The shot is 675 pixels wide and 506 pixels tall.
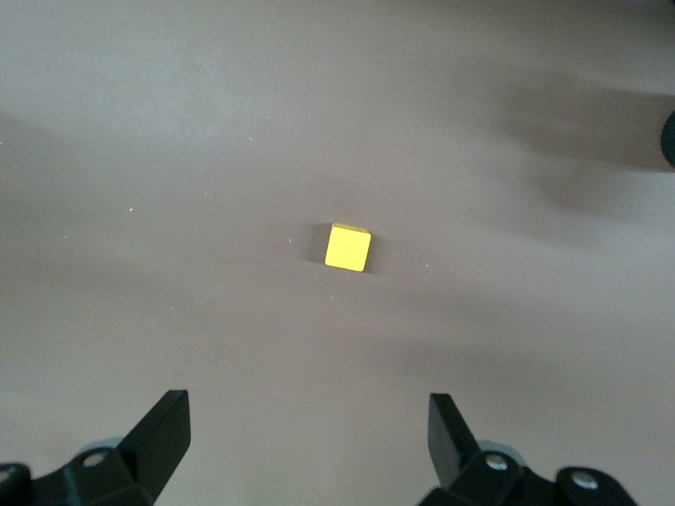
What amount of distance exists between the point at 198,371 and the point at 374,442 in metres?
0.287

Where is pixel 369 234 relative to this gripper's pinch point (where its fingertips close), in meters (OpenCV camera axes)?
(0.048, -0.085, 0.350)

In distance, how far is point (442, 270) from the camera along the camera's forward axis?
570mm

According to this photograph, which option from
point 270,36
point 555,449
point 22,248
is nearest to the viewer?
point 270,36

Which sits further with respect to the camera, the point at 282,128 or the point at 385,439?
the point at 385,439

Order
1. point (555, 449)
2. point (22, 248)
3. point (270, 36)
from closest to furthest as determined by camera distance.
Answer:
point (270, 36), point (22, 248), point (555, 449)

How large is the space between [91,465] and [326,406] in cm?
53.9

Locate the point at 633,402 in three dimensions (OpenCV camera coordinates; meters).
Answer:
(0.439, 0.221, 0.606)

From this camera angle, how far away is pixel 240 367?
0.600 meters

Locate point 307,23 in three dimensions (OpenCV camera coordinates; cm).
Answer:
(-4.1, -29.0, 50.9)

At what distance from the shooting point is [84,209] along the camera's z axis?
1.823ft

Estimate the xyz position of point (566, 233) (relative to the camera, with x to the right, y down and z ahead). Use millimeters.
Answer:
(312, -29, 558)

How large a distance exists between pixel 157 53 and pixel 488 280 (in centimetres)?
53.4

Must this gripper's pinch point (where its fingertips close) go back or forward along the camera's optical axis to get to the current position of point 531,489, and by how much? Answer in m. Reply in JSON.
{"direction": "back", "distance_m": 0.064}

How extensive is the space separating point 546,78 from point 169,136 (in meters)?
0.496

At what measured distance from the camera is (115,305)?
0.582 metres

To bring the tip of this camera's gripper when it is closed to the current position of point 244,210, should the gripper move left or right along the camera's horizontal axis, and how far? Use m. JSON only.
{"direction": "left", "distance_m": 0.120}

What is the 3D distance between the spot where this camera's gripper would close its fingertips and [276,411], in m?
0.490

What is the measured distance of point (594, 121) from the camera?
0.529 metres

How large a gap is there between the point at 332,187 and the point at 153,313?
12.38 inches

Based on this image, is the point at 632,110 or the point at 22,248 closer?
the point at 632,110

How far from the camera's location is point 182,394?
146 mm

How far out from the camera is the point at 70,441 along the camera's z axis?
0.625 metres

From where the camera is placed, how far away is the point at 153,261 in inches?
22.43

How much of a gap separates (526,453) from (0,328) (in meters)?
0.809

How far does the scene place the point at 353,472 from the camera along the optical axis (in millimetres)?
633

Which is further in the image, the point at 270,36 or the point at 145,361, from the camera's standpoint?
the point at 145,361
